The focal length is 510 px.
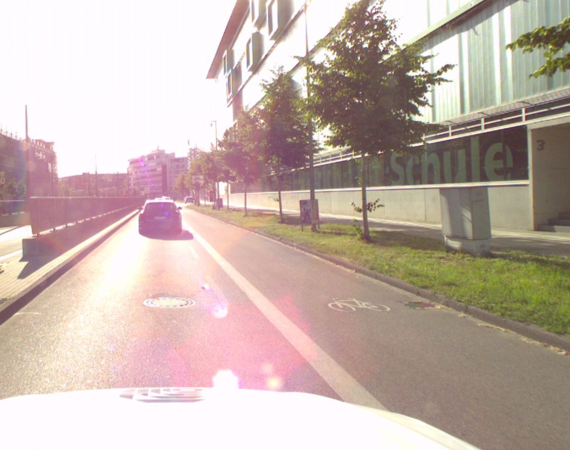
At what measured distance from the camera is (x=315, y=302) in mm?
7564

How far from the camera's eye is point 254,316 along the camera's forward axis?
6668 millimetres

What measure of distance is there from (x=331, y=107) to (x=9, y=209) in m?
28.6

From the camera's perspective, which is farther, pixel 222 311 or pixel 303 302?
pixel 303 302

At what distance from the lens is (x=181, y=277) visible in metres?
9.43

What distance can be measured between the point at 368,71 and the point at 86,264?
8895 millimetres

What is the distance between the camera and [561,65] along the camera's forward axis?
6.46m

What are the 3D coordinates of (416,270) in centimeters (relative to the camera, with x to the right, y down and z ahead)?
(211, 75, 975)

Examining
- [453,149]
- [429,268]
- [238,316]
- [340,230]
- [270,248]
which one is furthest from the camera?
[453,149]

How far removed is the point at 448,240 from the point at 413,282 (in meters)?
4.12

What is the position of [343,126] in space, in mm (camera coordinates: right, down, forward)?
(1398, -2659, 14505)

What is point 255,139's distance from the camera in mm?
23268

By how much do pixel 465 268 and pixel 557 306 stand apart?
2.94 m

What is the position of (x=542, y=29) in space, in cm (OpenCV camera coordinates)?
(275, -219, 652)

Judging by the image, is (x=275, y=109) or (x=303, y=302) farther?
(x=275, y=109)

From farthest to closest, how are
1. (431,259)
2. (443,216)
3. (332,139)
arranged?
(332,139), (443,216), (431,259)

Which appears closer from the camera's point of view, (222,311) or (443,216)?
(222,311)

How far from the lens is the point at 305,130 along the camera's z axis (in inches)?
952

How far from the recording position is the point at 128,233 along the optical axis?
66.1 feet

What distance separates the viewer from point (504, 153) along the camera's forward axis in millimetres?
25607

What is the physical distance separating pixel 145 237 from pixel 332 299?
11.8 meters

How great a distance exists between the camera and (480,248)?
1184 cm

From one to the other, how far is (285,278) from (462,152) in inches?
773
